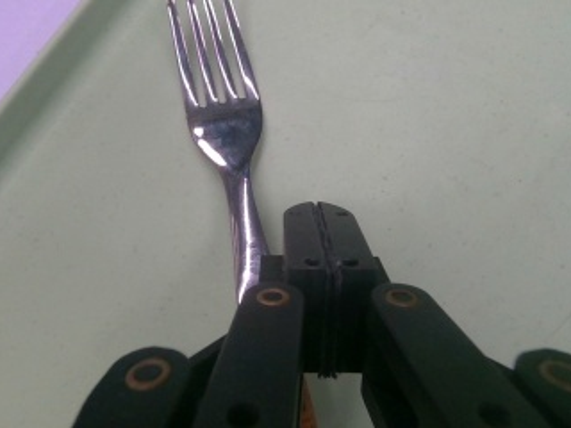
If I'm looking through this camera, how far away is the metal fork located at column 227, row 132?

It's roughly 4.9 inches from the lens.

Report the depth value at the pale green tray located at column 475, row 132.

Roughly 4.9 inches from the viewpoint.

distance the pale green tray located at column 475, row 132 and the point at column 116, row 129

That's roughly 4.6 inches.

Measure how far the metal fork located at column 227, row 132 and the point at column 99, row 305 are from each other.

Looks like 2.6 inches.

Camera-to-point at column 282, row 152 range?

The depth is 4.9 inches.

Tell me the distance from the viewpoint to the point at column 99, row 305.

Looks like 4.5 inches.

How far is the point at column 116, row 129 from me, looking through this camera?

4.9 inches or so.

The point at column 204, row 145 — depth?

The point at column 204, row 145 sits about 4.8 inches away.

